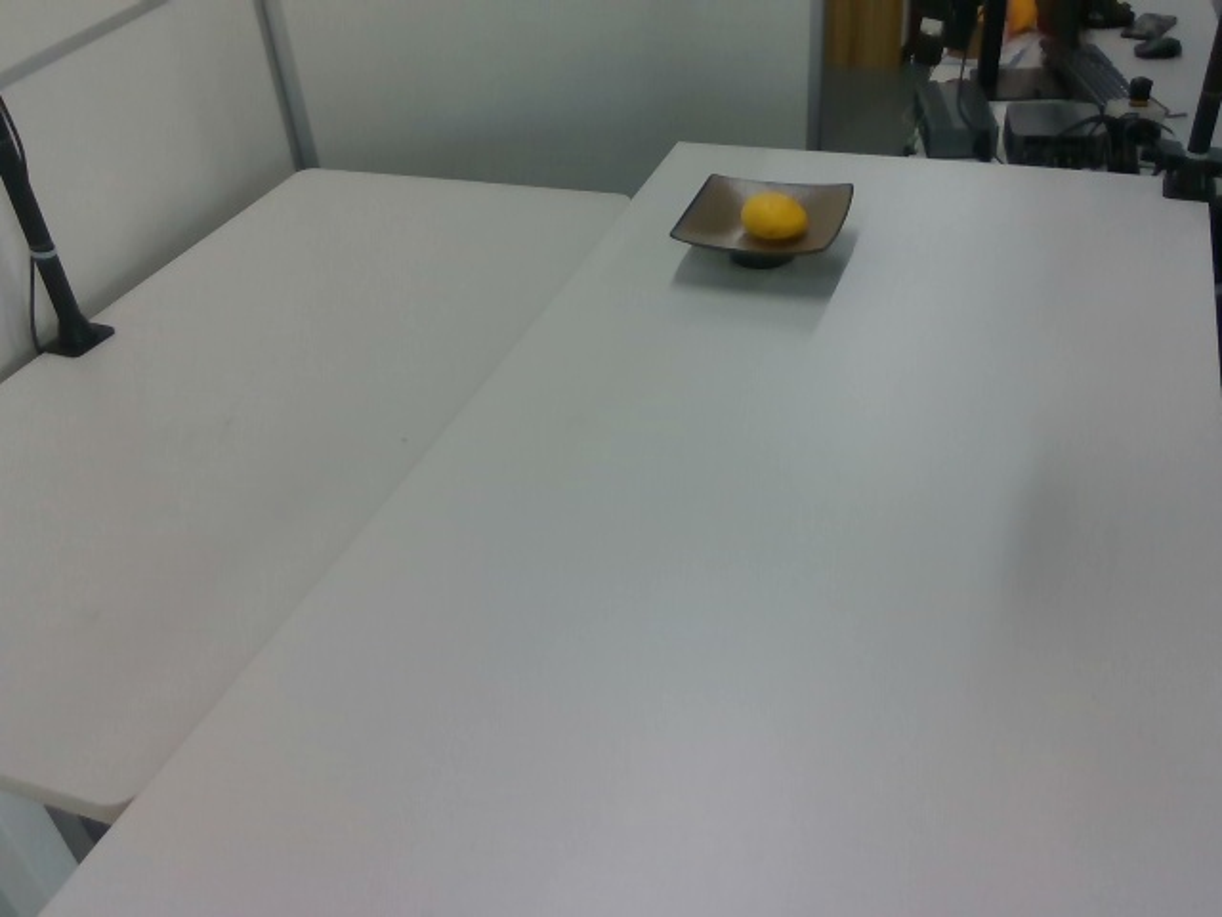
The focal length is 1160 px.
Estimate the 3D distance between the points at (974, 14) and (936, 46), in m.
0.096
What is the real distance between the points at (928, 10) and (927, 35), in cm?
2.6
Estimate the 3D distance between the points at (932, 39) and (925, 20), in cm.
1.7
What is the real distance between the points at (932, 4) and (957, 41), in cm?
12.5
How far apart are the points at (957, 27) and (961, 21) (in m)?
0.006
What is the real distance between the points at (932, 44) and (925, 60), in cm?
1.7
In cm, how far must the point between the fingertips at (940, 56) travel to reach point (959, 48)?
4.4
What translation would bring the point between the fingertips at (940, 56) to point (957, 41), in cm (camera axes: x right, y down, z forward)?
2.4, -2.4, 2.9
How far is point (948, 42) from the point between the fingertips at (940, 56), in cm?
4.5
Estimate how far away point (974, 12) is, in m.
1.036
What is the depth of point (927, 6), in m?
0.944
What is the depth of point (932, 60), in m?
0.978
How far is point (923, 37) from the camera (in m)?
0.971
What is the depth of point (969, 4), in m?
1.037
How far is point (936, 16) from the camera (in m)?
0.950
